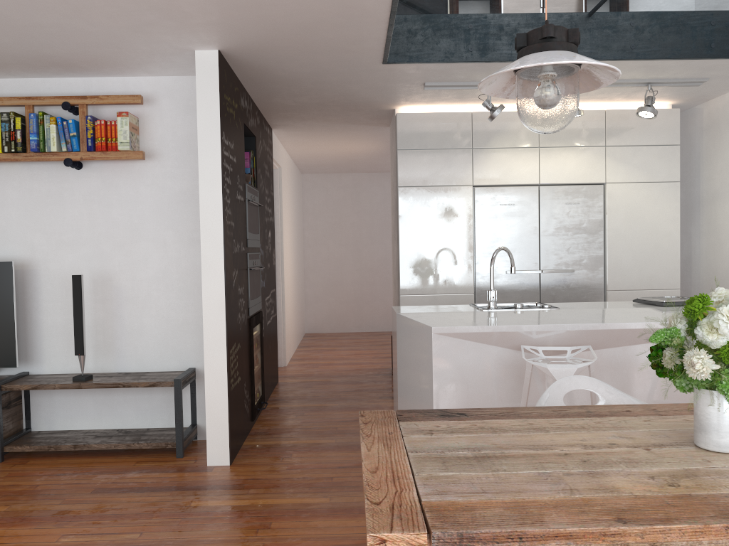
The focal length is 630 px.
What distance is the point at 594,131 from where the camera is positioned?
210 inches

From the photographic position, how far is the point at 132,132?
13.7ft

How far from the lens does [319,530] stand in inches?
116

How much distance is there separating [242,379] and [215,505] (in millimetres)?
1158

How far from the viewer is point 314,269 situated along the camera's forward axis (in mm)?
9922

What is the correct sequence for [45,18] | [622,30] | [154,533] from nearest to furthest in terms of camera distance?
[154,533] → [45,18] → [622,30]

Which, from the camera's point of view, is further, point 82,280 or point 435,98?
point 435,98

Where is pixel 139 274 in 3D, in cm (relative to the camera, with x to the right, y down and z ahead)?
(-154, 1, 434)

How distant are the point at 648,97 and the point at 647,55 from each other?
2.06ft

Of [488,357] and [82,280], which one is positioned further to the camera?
[82,280]

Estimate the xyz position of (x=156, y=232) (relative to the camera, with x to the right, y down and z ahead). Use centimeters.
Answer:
(-143, -28, 432)

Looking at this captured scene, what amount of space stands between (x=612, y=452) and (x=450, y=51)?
3037 mm

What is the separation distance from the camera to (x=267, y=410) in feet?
16.9

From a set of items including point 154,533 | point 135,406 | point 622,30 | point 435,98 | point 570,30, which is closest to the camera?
point 570,30

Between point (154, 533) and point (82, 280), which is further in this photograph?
point (82, 280)

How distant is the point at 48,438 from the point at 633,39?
15.2 feet

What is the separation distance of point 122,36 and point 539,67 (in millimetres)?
2694

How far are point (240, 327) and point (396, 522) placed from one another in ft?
10.2

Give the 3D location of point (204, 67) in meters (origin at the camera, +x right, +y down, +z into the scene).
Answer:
(-0.95, -1.23, 3.76)

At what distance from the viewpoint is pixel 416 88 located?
4750mm

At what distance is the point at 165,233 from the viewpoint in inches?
170

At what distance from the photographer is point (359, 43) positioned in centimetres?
369

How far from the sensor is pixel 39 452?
418cm
